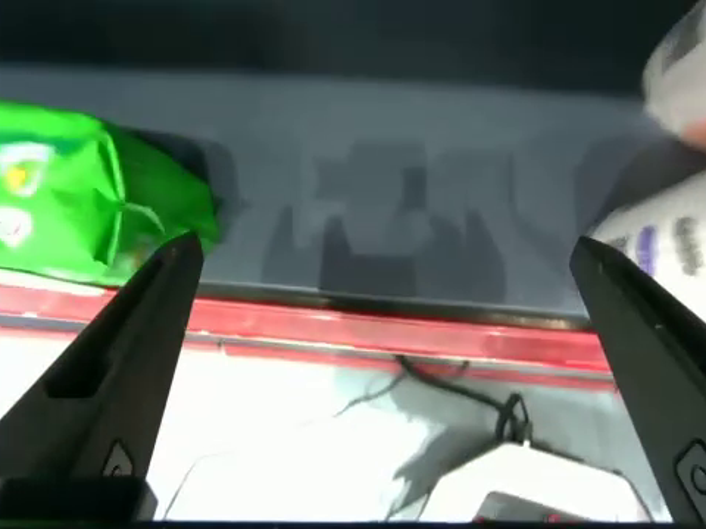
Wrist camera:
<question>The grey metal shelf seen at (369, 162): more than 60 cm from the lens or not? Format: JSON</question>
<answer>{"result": false}</answer>
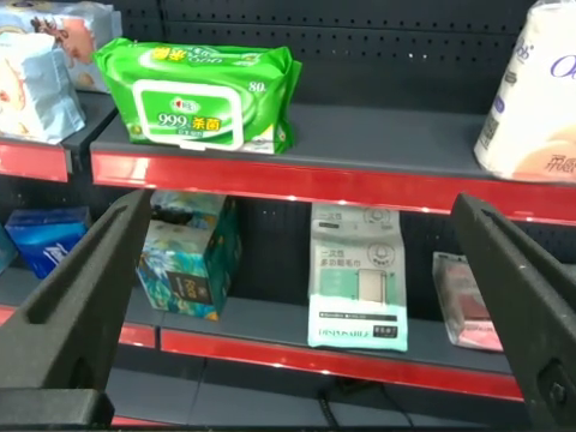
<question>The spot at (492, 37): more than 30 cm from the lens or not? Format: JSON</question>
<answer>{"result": true}</answer>
